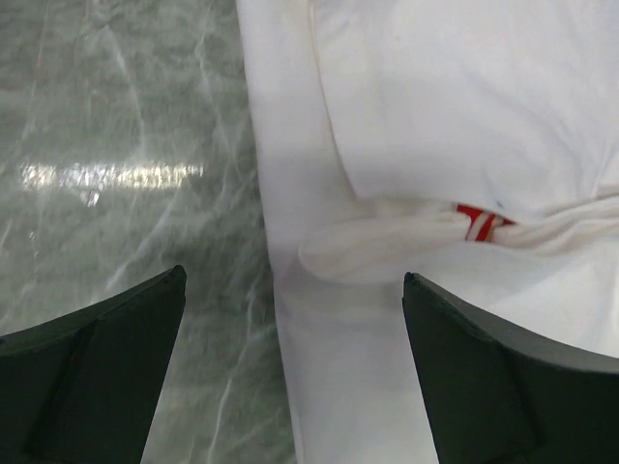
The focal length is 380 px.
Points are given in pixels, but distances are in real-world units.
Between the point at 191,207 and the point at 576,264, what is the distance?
0.764ft

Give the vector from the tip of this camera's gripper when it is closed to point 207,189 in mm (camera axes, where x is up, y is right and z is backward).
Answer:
(39, -42, -30)

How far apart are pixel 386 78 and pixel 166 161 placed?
4.59 inches

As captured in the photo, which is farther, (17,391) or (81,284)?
(81,284)

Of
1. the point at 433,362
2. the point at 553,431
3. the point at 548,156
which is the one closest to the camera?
the point at 553,431

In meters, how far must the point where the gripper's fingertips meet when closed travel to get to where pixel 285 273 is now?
0.044

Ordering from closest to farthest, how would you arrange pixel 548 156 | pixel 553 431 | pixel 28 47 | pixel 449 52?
pixel 553 431 → pixel 28 47 → pixel 449 52 → pixel 548 156

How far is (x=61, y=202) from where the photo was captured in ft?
0.543

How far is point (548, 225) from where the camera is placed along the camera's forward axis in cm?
22.6

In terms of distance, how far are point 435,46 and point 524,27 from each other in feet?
0.187

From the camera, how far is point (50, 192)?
16.4cm

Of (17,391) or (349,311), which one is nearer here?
(17,391)

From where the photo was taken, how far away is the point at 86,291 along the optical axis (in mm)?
172

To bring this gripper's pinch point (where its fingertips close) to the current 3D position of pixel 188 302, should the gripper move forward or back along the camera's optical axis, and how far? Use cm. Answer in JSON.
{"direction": "forward", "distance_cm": 3.4}

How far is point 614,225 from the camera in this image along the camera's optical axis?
0.238m

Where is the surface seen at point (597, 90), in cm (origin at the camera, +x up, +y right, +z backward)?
(8.6, 17.2, -22.3)

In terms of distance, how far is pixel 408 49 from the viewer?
19.4 centimetres

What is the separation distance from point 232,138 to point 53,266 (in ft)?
0.325

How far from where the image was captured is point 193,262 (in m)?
0.182

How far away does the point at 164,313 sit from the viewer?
128 millimetres

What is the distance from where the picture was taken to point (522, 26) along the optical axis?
0.207 metres

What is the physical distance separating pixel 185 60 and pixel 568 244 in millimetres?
240

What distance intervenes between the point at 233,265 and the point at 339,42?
0.122 m

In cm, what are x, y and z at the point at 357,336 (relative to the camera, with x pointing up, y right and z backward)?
(-5.6, 2.7, -20.6)

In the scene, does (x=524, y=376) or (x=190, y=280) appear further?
(x=190, y=280)

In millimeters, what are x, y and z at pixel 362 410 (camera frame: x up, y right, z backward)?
(-99, 30, -211)

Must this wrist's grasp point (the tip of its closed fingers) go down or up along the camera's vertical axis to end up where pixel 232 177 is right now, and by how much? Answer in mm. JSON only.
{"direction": "up", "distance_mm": 45}
